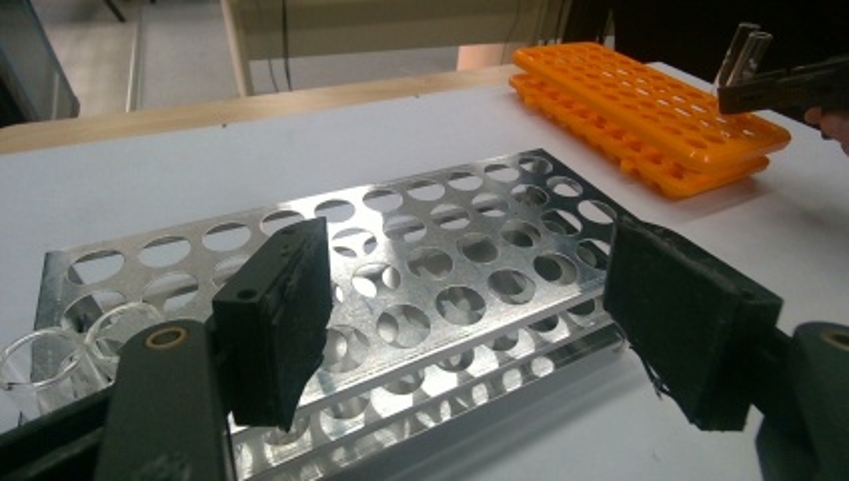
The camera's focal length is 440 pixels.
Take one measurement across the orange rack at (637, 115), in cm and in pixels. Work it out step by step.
Real size: about 23.2 cm
Edge pixels: (521, 68), (751, 173)
Size in pixels = sqrt((751 - 521)^2 + (173 - 68)^2) = 253 px
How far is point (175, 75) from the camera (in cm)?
214.9
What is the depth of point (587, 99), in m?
0.393
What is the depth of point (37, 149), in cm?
38.0
